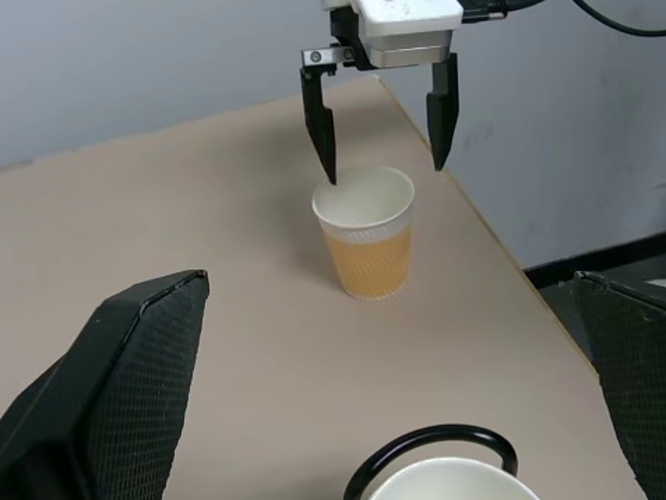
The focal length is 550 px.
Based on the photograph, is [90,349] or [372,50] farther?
[372,50]

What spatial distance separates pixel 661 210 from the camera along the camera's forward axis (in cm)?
124.3

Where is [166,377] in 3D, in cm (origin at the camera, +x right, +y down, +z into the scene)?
(-2.5, 1.9, 8.1)

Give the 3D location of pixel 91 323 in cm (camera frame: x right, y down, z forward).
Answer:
(-3.2, 1.0, 7.3)

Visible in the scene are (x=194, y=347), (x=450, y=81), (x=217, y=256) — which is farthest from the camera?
(x=217, y=256)

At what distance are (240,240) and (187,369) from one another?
39.0cm

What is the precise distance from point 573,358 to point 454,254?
118 mm

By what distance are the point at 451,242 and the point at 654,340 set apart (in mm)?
369

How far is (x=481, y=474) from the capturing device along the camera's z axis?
21.2 centimetres

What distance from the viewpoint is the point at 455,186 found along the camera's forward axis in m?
0.492

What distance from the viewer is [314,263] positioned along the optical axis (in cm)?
44.5

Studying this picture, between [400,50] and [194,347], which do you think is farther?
[400,50]

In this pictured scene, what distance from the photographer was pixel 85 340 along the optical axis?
7.0cm

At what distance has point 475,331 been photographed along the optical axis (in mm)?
380

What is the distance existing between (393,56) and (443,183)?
0.244 meters

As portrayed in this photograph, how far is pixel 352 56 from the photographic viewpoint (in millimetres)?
333

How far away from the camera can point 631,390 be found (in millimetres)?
84

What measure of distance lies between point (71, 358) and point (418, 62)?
0.241 meters

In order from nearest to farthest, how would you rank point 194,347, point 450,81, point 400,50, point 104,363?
point 104,363 < point 194,347 < point 400,50 < point 450,81

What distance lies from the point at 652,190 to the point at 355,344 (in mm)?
1074

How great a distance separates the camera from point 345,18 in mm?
313

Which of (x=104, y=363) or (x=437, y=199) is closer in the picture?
(x=104, y=363)

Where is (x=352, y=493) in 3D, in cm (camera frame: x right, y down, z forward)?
(0.7, 9.0, 20.3)
